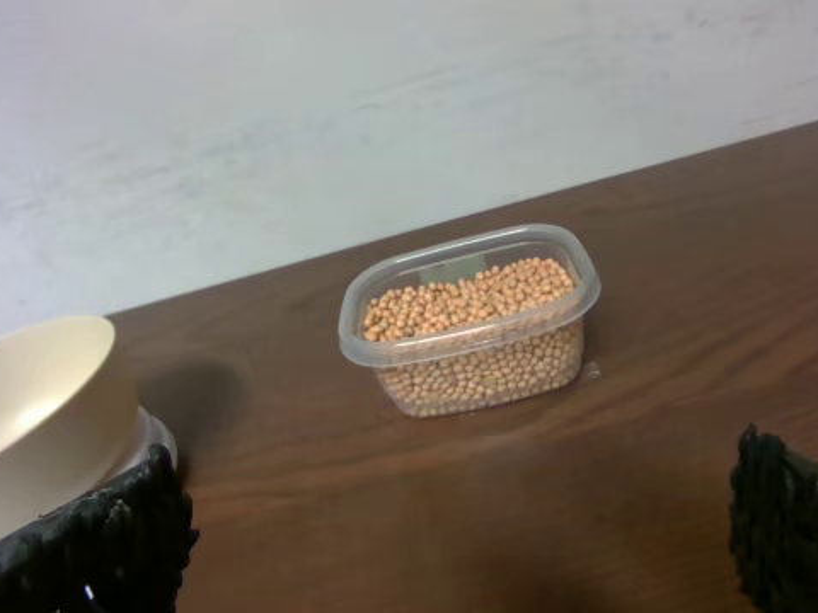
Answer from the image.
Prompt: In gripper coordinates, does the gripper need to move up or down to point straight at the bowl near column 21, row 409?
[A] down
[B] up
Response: A

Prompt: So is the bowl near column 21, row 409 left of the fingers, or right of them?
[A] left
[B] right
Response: A

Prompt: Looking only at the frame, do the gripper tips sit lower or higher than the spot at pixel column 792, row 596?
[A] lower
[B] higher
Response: B

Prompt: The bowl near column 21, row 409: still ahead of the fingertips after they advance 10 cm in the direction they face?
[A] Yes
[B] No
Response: A

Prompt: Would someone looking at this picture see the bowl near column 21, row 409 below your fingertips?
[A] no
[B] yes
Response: A

